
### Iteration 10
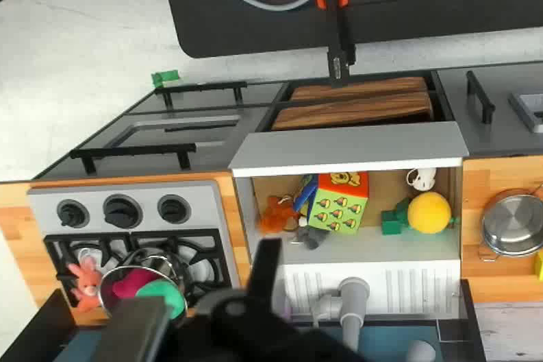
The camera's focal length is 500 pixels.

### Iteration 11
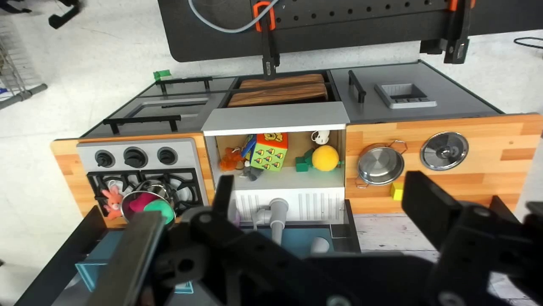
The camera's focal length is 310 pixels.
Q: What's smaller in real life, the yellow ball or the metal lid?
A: yellow ball
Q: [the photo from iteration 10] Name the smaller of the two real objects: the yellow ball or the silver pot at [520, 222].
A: yellow ball
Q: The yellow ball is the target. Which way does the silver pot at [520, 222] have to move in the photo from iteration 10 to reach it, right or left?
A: left
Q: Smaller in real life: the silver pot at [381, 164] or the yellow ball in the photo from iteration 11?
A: yellow ball
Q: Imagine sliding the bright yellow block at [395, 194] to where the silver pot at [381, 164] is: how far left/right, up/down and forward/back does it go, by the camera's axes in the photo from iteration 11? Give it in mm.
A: 44 left, 76 up, 32 back
